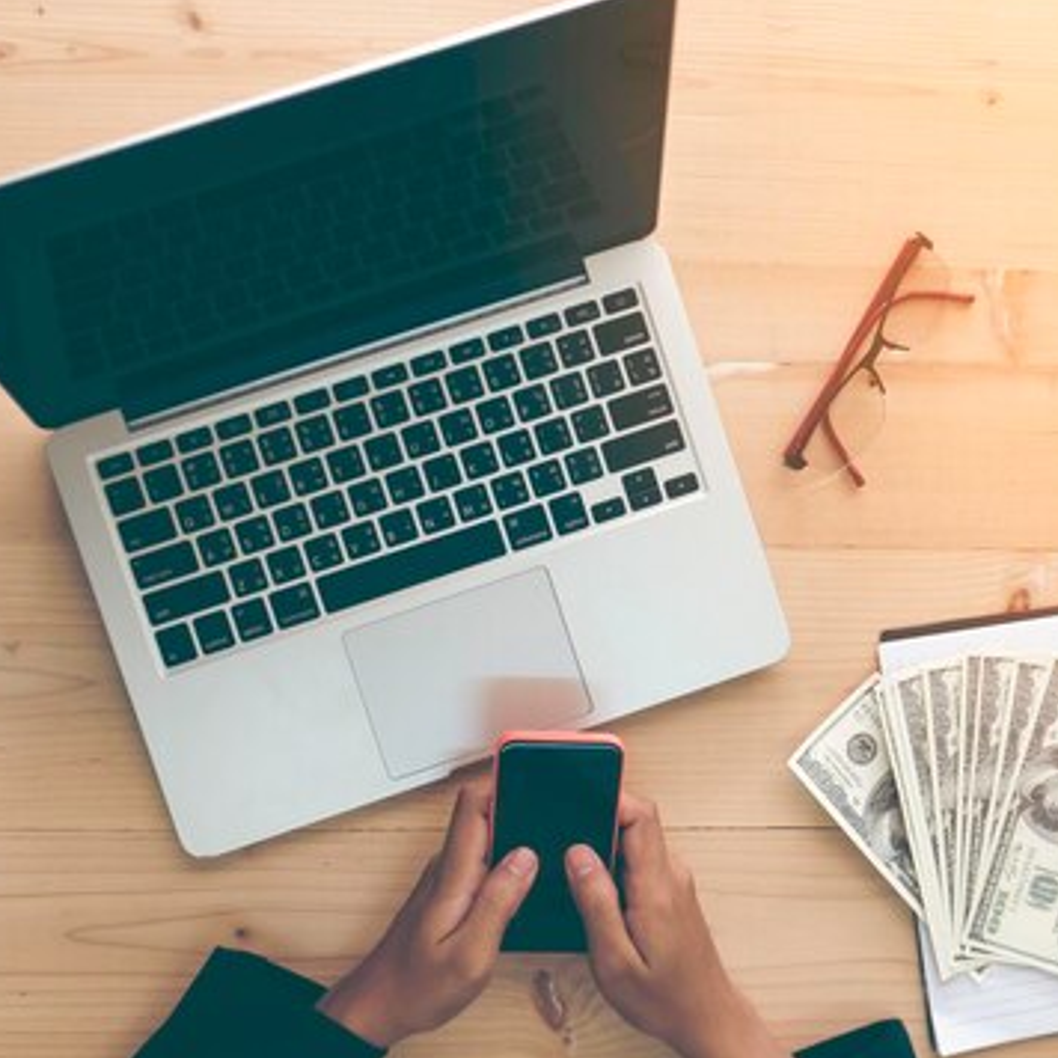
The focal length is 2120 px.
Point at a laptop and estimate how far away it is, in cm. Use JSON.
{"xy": [375, 417], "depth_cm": 100.3}
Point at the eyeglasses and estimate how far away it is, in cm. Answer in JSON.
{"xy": [860, 358], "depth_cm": 107.0}
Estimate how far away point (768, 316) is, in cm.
107.0
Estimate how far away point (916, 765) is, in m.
1.05
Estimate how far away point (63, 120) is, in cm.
104.6
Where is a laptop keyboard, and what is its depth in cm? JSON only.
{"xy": [399, 474], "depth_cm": 100.3}
